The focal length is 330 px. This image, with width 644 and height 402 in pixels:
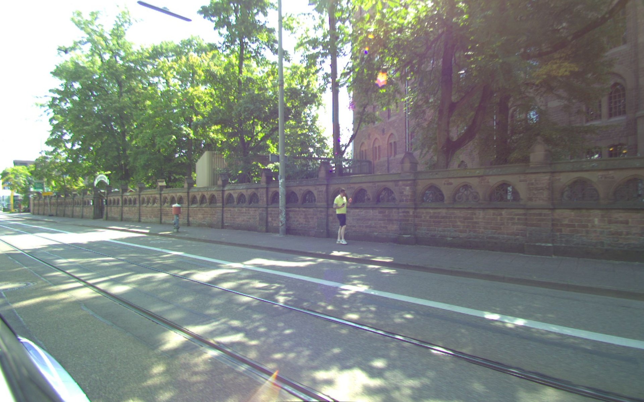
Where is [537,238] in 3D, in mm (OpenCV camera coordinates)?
(5396, 914, 8179)

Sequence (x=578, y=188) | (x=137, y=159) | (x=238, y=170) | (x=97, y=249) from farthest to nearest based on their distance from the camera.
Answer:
1. (x=137, y=159)
2. (x=238, y=170)
3. (x=97, y=249)
4. (x=578, y=188)

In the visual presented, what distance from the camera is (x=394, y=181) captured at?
35.5ft

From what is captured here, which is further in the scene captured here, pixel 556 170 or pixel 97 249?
pixel 97 249

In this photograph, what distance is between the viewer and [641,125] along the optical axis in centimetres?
1798

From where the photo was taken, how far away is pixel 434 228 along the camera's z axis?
996cm

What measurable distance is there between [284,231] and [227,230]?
399 cm

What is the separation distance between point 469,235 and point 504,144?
7.90 metres

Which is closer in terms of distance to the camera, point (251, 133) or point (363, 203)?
point (363, 203)

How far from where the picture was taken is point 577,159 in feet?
25.9

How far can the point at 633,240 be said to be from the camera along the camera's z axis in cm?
718

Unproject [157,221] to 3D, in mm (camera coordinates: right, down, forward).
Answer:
(-10426, 1367, 21848)

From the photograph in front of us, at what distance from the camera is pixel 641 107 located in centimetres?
1824

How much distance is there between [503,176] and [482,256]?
2.19m

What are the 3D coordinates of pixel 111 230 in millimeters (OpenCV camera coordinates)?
(-12222, 1796, 19949)

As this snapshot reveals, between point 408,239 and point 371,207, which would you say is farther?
point 371,207

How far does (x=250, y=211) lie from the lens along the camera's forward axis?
1575 centimetres

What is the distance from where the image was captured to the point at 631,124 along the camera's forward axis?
18.7 metres

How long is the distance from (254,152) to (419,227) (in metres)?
11.8

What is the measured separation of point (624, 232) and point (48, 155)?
6106cm

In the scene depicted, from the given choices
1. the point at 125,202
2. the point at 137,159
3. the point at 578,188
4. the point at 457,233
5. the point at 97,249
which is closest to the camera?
the point at 578,188

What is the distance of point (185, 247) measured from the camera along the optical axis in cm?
1172

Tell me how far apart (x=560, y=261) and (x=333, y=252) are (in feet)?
17.6
